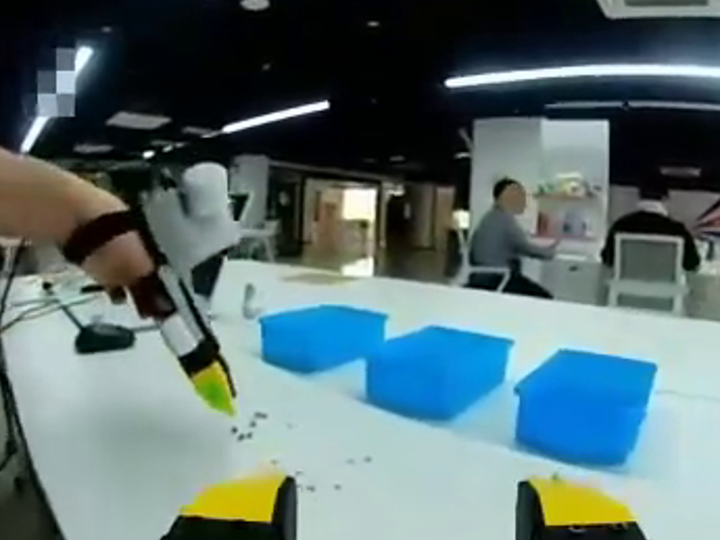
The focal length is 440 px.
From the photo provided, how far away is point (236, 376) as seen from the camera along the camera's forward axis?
51.8 centimetres

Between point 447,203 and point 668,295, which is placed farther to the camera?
point 447,203

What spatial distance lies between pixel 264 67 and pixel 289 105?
632mm

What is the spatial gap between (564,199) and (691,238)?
175.5 centimetres

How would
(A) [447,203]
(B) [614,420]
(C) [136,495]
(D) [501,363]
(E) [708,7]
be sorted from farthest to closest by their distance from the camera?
1. (A) [447,203]
2. (E) [708,7]
3. (D) [501,363]
4. (B) [614,420]
5. (C) [136,495]

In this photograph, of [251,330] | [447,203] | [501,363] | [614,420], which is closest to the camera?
[614,420]

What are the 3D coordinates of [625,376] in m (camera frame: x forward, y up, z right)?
(0.416, -0.119, 0.292)

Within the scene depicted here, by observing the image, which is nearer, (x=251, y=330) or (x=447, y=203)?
(x=251, y=330)

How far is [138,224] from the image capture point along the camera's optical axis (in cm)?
31.6

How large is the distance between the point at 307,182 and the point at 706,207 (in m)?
4.42

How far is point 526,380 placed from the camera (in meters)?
0.38

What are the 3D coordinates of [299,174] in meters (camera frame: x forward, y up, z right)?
(4.761, 1.055, -0.677)

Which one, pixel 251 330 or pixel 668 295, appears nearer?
pixel 251 330

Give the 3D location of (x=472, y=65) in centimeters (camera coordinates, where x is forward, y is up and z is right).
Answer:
(372.5, 193.0, 102.0)

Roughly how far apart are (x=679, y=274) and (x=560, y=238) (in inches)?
66.99

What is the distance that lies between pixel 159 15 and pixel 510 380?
12.518 feet

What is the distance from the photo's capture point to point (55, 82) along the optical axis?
378.2 cm

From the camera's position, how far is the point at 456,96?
435.6 cm

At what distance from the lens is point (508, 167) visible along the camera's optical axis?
168.96 inches

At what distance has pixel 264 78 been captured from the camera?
4.37 meters

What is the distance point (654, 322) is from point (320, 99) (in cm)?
447.0

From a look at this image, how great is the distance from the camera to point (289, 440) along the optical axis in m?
0.37

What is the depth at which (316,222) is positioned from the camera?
474.7cm
